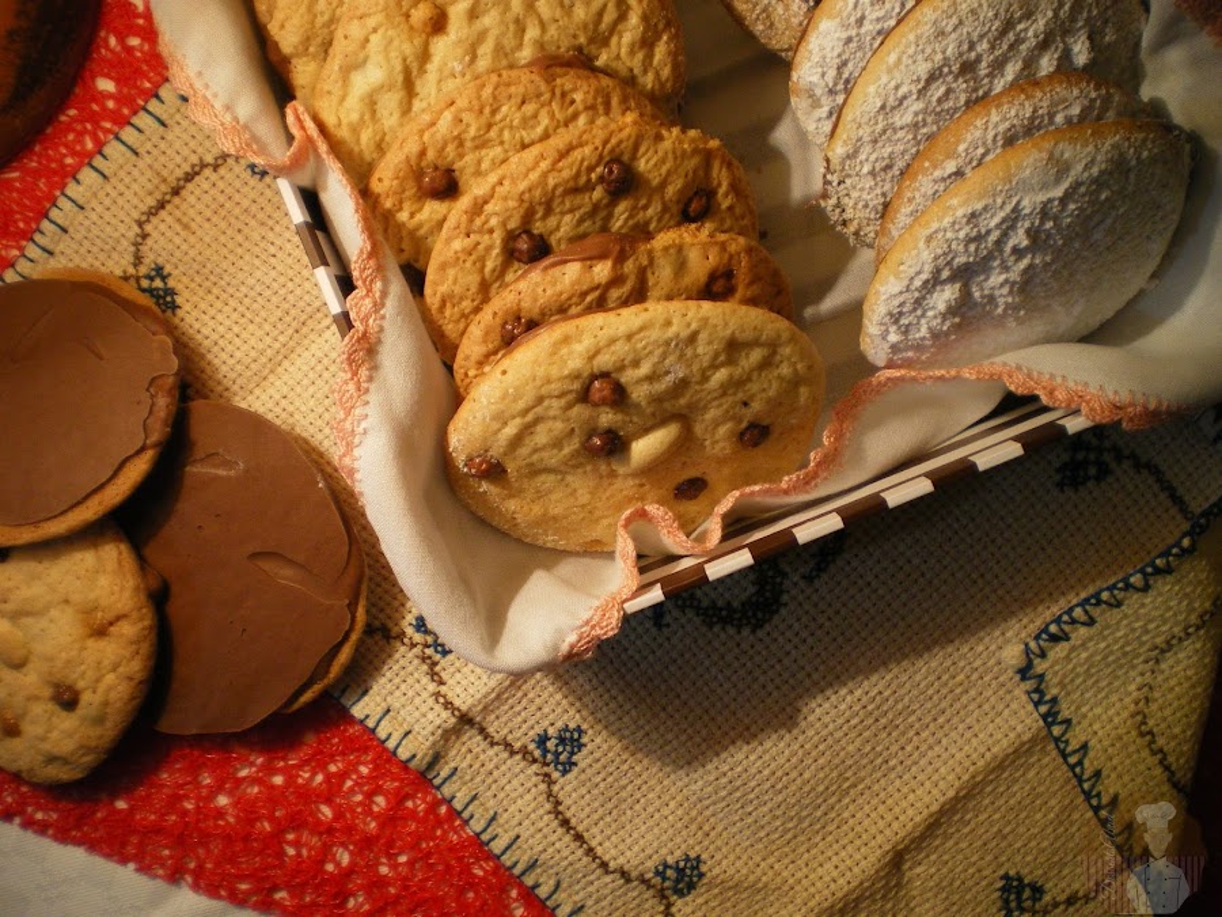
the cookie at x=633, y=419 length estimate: 78mm
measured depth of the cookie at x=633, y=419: 207mm
